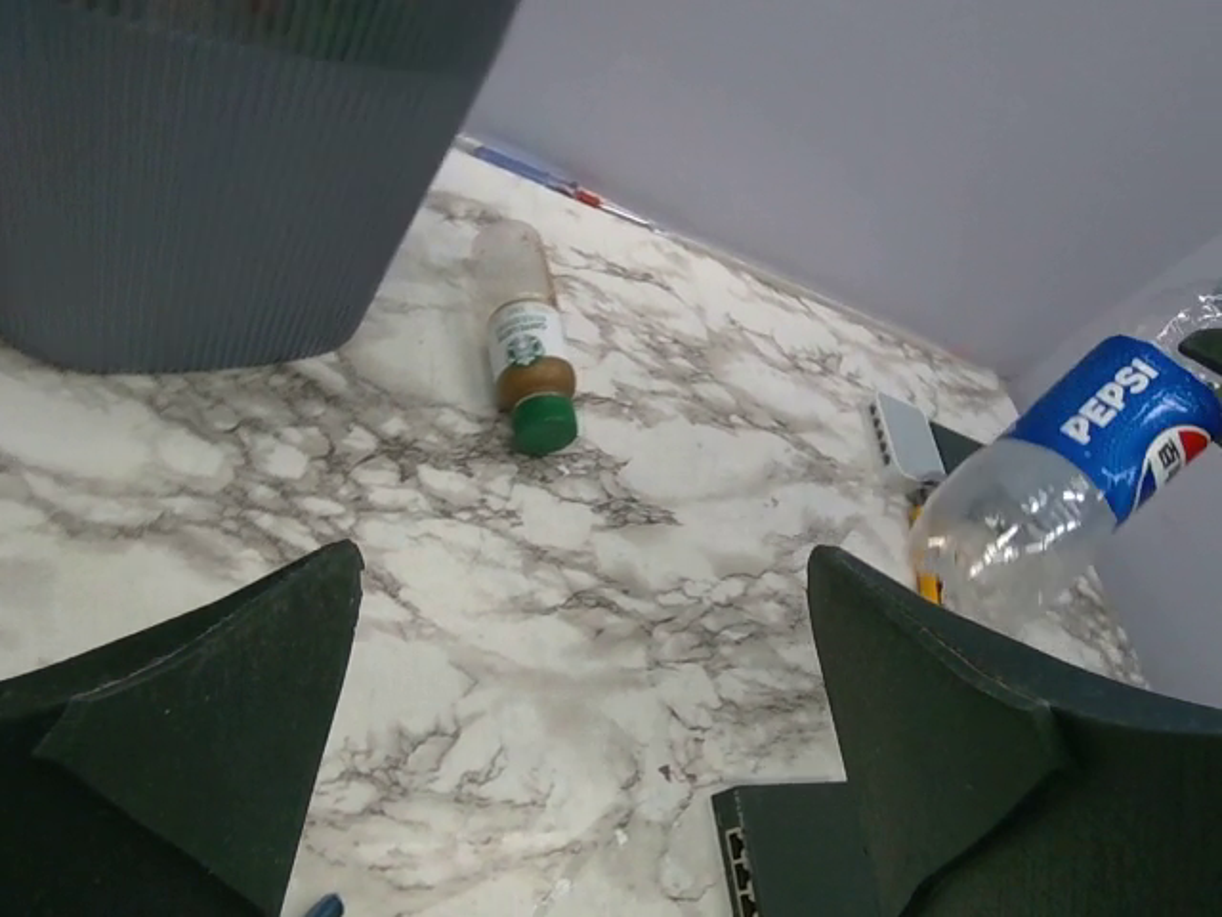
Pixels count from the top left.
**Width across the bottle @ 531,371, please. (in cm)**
~5.0 centimetres

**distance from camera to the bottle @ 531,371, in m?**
~0.464 metres

